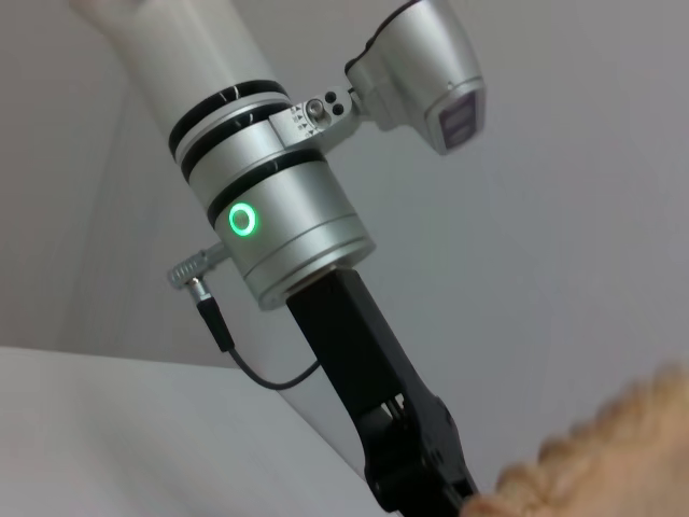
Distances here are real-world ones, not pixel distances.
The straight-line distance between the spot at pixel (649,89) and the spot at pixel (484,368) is 0.269 metres.
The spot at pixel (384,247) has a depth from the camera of 0.644 metres.
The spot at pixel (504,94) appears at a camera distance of 0.599 metres.
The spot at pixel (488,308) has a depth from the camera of 0.583 metres.
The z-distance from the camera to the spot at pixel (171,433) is 0.566 metres.
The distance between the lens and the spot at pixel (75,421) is 0.536 metres.
